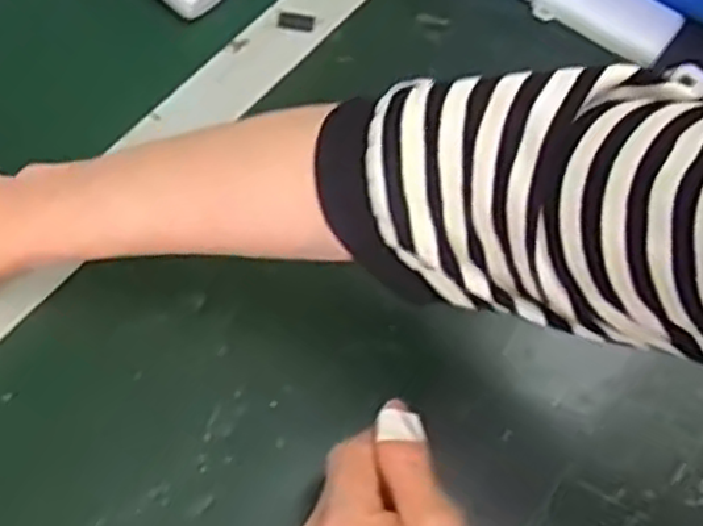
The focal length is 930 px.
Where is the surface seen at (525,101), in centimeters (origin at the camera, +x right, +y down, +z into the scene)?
(6.0, -5.6, 33.1)

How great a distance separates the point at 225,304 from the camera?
46.5 centimetres

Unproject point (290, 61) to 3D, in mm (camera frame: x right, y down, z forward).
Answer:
(-37, -118, 549)

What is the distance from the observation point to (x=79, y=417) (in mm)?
440

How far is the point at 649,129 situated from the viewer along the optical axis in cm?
29.9

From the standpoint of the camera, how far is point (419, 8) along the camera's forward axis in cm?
57.6

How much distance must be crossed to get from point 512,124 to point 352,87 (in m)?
0.25

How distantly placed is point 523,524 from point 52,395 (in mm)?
232

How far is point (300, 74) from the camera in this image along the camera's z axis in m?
0.56

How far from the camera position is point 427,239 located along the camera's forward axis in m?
0.34

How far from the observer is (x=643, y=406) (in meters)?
0.47

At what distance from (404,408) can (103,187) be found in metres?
0.16

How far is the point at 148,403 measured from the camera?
1.459ft

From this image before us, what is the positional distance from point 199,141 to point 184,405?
0.13 meters

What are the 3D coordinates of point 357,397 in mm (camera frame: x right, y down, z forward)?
(2, 66, 457)

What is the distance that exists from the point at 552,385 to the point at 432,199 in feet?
0.56

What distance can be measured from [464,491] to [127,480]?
15.8 centimetres

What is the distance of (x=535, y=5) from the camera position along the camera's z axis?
585 millimetres
